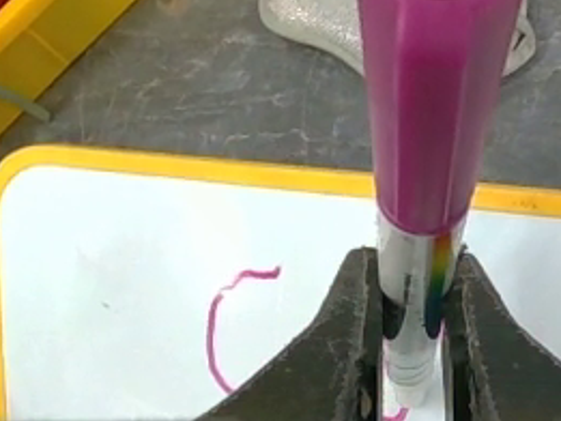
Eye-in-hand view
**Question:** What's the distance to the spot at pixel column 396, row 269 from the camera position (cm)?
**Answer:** about 11.0 centimeters

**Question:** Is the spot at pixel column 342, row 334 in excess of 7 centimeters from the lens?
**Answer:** yep

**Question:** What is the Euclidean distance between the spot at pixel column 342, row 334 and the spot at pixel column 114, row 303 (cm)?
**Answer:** about 14.8 centimeters

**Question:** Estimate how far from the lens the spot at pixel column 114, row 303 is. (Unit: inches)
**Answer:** about 9.7 inches

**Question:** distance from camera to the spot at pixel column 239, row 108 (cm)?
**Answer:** about 46.3 centimeters

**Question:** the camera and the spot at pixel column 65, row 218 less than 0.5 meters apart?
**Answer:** yep

